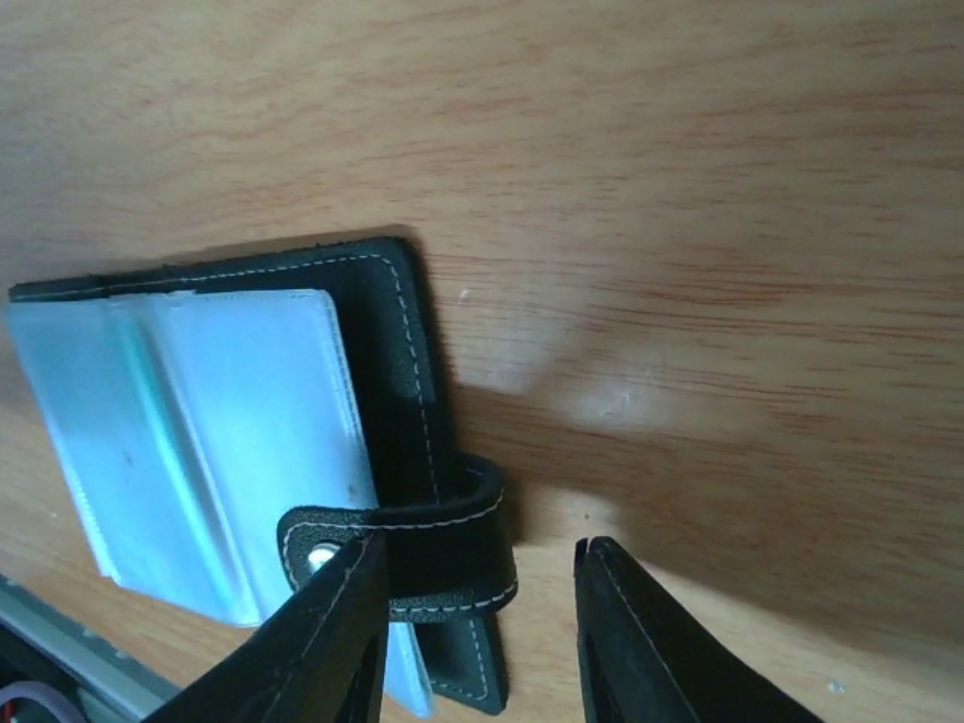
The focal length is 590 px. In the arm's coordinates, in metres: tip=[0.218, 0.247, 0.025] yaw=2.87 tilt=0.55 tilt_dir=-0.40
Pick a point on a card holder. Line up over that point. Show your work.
Card holder: at (449, 561)
Going straight down, the gripper lands at: (481, 567)
Error right in the image: about -0.005 m
Error up in the image: about 0.001 m
Image right, in the arm's axes = (cos(yaw), sin(yaw)) = (cos(2.87), sin(2.87)) = (-0.963, 0.268)
Image up, in the arm's axes = (-sin(yaw), cos(yaw)) = (-0.268, -0.963)
Move = error right * image right + error up * image up = -0.005 * (-0.963, 0.268) + 0.001 * (-0.268, -0.963) = (0.005, -0.002) m
New position = tip + move = (0.218, 0.247) + (0.005, -0.002) = (0.223, 0.245) m
Distance to move = sqrt(0.005^2 + (-0.002)^2) = 0.005 m
Lined up before moving (within 0.02 m)? 0.005 < 0.02, so yes
